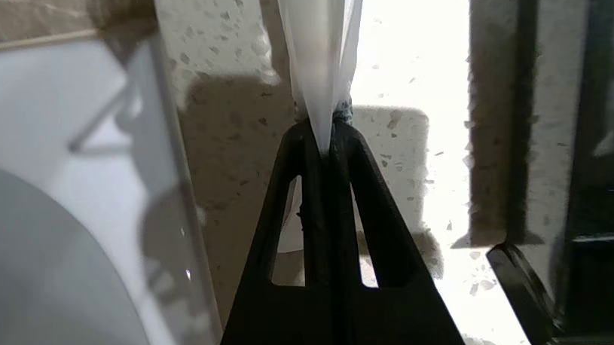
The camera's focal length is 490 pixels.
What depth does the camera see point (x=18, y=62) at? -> I'd estimate 39.1 centimeters.
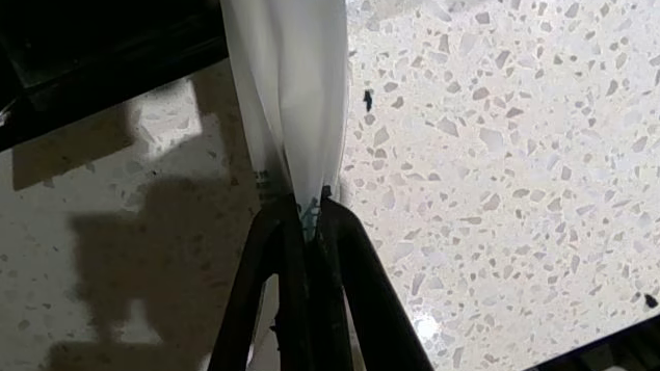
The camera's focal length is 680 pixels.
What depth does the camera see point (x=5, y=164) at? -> I'd estimate 18.3 centimeters.
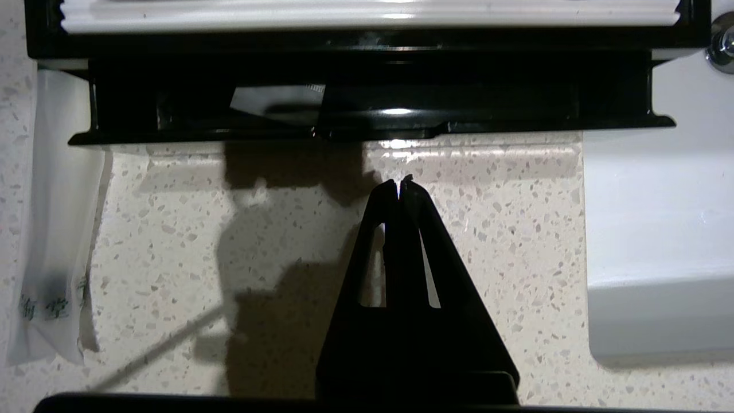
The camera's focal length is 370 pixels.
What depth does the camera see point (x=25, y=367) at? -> I'd estimate 18.5 centimeters.
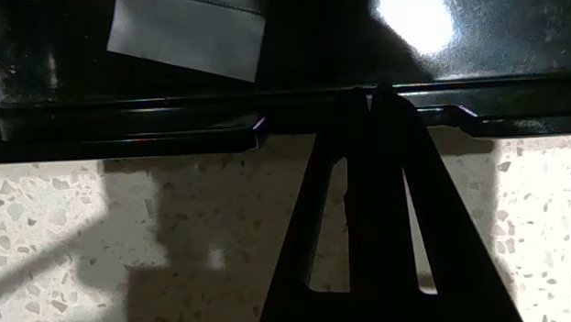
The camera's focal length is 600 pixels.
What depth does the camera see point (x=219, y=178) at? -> I'd estimate 18.0 centimeters.
